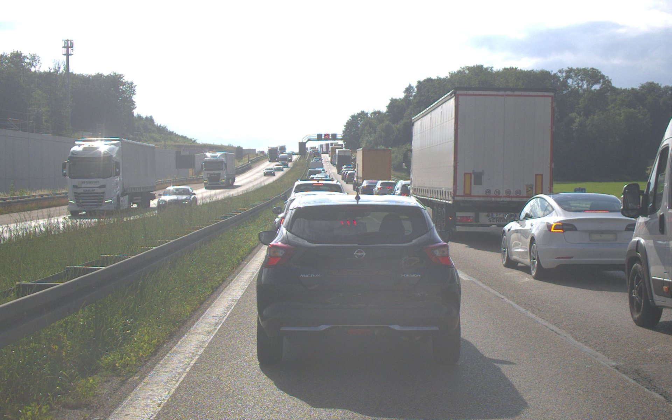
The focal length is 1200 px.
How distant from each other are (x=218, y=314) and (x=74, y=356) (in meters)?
4.93

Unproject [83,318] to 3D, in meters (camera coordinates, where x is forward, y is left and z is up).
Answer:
(11.16, 2.33, -1.04)

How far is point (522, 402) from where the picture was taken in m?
8.62

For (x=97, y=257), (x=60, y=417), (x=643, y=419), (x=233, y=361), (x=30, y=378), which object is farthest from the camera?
(x=97, y=257)

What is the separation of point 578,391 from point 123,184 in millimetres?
56654

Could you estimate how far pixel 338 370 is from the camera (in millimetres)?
10081

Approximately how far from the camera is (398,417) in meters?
8.08

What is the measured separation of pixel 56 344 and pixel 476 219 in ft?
72.7

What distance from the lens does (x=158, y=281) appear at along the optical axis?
44.1 ft

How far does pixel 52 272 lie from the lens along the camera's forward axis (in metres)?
11.6

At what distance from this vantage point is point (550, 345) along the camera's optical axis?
11.7 m

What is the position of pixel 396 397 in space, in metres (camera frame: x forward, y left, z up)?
(8.80, -0.46, -1.39)

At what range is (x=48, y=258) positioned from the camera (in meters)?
13.0

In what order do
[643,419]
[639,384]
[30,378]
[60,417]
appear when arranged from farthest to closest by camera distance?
[639,384]
[30,378]
[643,419]
[60,417]

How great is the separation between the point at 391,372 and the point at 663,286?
404 cm

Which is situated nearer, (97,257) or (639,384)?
(639,384)

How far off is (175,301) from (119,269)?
2.50ft

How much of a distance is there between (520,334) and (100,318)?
14.4 ft

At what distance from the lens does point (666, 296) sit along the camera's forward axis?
12.7 meters

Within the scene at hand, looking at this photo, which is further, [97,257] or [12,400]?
[97,257]

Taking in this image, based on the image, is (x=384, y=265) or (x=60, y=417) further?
(x=384, y=265)

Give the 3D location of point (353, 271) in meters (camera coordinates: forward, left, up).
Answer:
(9.83, -0.16, -0.54)

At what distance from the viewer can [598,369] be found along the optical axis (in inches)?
402
